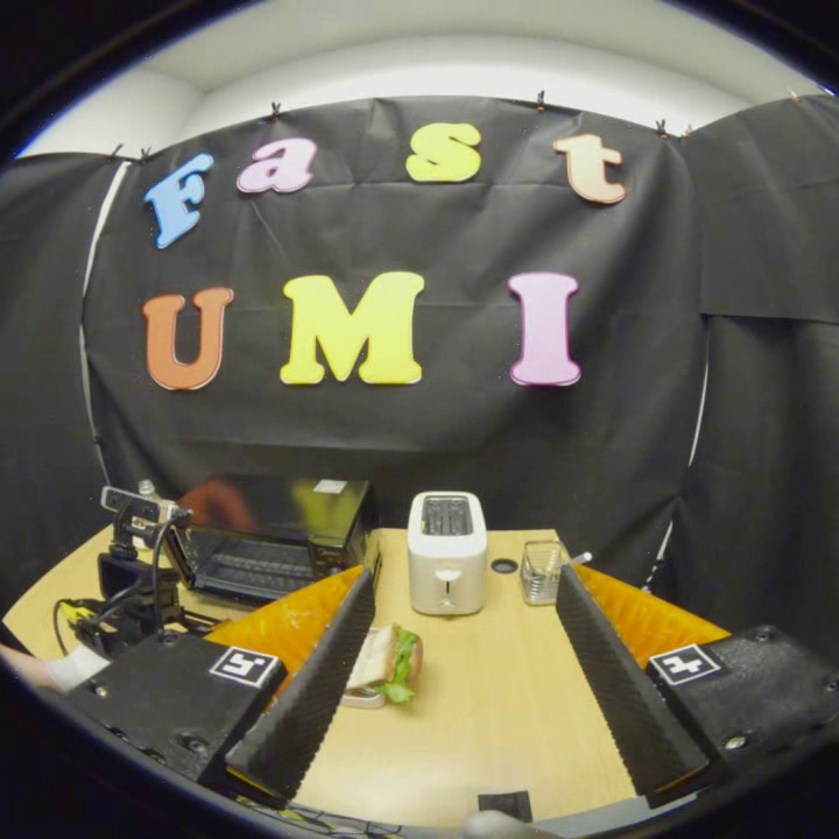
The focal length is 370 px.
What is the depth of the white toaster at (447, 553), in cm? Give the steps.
Physical size ≈ 10.9 cm
Edges: (408, 553), (486, 553)
Size in the image = 486 − 408 = 78 px
Depth = focal length × physical size / size in the image = 370 × 10.9 / 78 = 51.7 cm
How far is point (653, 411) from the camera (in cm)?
83.0
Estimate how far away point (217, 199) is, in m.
0.71
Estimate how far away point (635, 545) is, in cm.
91.0
